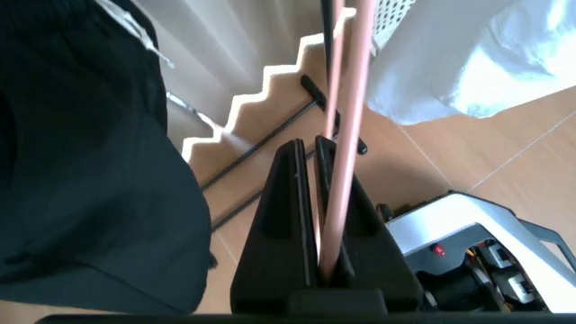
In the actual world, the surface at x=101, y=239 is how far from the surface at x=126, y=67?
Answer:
That's roughly 8 inches.
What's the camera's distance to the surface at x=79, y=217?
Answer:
It's 12 inches away.
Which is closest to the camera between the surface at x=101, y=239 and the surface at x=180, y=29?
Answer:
the surface at x=101, y=239
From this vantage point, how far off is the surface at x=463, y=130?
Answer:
44 inches.
